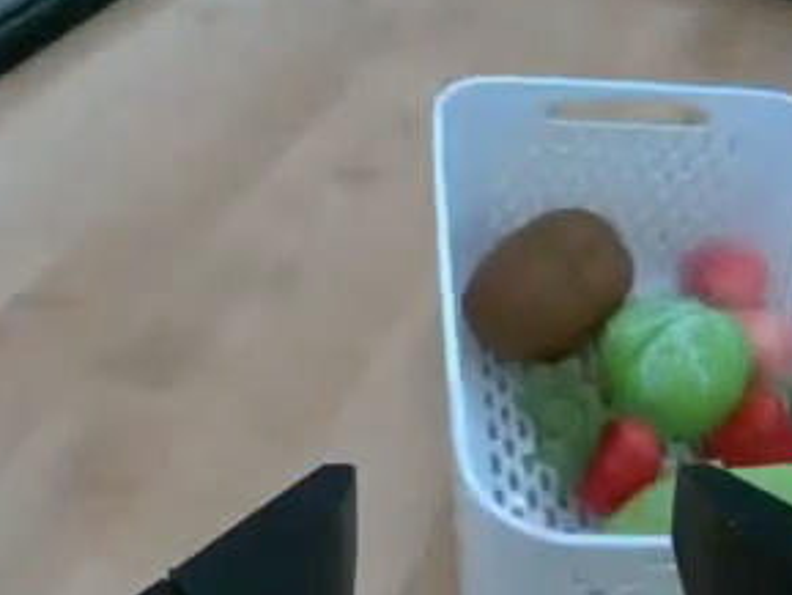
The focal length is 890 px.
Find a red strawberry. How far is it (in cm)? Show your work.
Location: (620, 470)
Edge pixels: (601, 513), (645, 425)
Span in the image = sqrt((645 - 601)^2 + (513 - 425)^2) = 98 px
Physical span ≈ 3.1 cm
Depth = focal length * physical span / span in the image = 890 * 3.1 / 98 = 28.2 cm
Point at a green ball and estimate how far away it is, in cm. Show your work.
Location: (675, 349)
Edge pixels: (605, 334), (740, 394)
Span in the image = sqrt((740 - 605)^2 + (394 - 334)^2) = 148 px
Physical span ≈ 4.8 cm
Depth = focal length * physical span / span in the image = 890 * 4.8 / 148 = 28.9 cm
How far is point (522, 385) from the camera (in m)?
0.319
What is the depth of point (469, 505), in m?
0.207
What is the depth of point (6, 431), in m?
0.300
